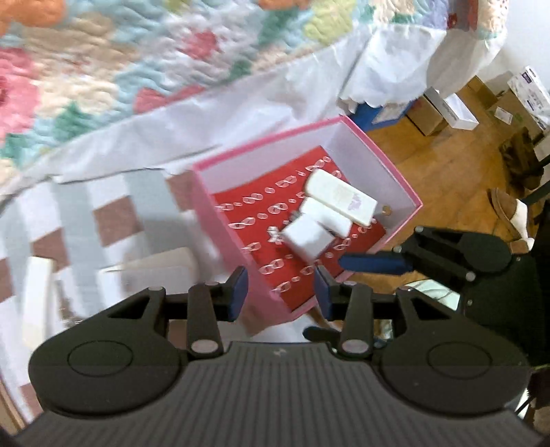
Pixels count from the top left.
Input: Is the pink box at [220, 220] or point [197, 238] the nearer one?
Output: The pink box at [220, 220].
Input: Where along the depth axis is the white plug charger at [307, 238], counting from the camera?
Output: 35.4 cm.
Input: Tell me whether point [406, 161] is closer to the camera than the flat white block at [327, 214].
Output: No.
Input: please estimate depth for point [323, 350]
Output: 5.8 cm.
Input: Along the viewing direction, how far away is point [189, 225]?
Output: 36.8 cm.
